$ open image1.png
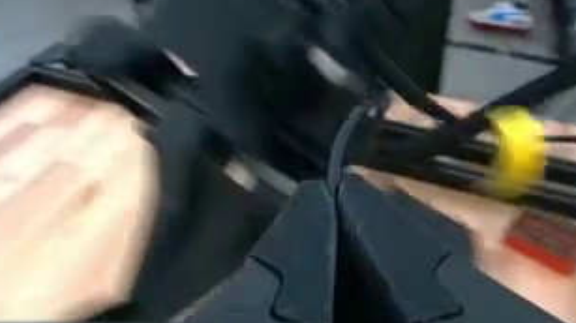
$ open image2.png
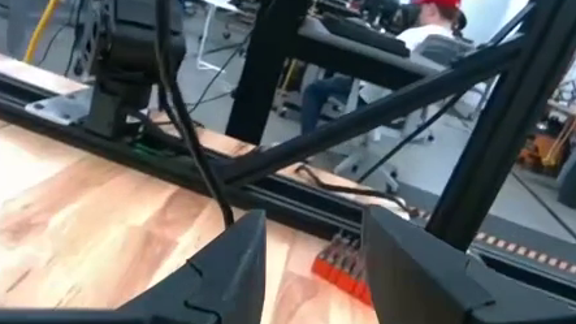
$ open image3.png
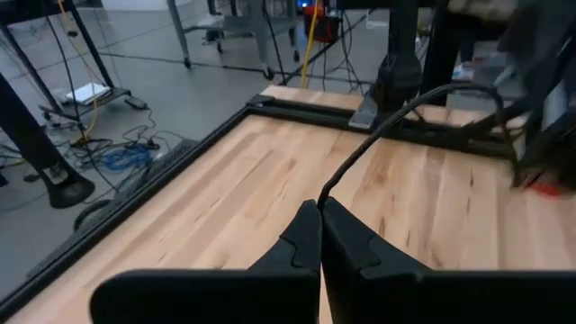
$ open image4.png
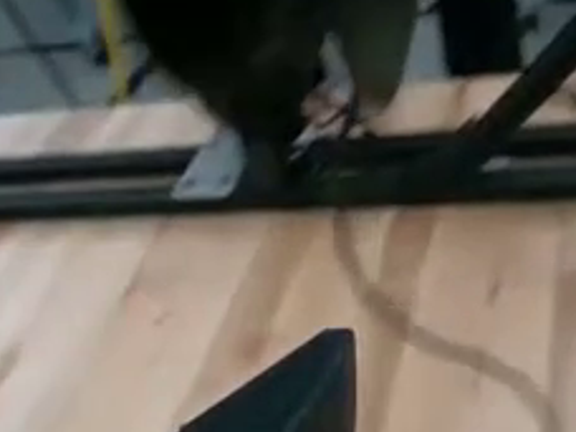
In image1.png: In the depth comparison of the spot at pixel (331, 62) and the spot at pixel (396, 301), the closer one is the spot at pixel (396, 301).
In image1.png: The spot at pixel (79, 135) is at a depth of 27 in.
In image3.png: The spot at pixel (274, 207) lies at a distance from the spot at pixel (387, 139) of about 12 in.
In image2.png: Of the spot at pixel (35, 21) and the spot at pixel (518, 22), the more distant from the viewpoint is the spot at pixel (35, 21).
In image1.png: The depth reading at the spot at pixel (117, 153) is 27 in.
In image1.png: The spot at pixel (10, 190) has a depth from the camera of 24 in.
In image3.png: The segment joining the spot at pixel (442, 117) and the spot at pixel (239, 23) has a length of 121 in.
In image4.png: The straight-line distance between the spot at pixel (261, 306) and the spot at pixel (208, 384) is 3 in.
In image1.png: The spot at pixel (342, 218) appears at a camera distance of 4 in.
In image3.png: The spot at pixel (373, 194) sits 21 in from the camera.
